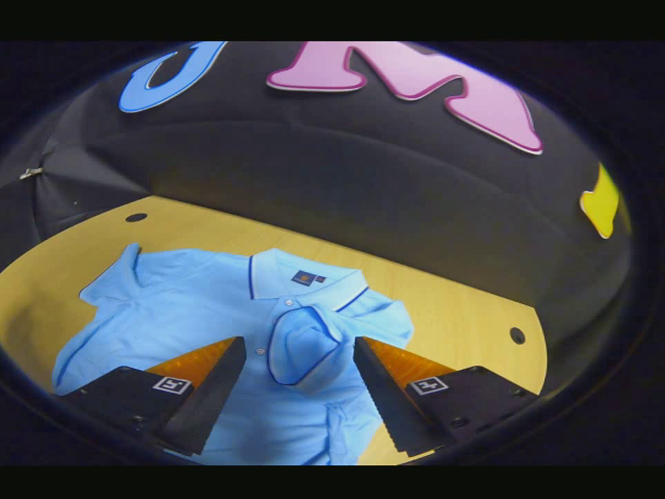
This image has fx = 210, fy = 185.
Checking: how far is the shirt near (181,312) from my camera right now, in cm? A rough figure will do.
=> Around 19 cm.
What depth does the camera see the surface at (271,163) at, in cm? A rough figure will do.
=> Around 31 cm.
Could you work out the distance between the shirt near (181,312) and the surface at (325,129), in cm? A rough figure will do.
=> Around 33 cm.
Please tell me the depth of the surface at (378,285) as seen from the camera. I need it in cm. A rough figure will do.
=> Around 35 cm.
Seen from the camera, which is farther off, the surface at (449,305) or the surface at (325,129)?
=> The surface at (449,305).
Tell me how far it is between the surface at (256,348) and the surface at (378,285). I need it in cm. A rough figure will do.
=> Around 23 cm.
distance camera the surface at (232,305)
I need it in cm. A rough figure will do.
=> Around 23 cm.
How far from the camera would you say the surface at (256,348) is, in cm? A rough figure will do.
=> Around 19 cm.
